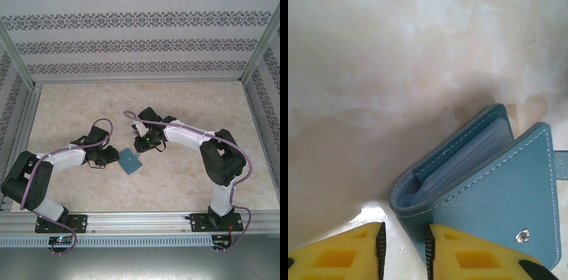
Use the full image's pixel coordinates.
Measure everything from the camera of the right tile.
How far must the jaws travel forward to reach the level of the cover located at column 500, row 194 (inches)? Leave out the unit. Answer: 0.5
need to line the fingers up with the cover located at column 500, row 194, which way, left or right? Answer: right
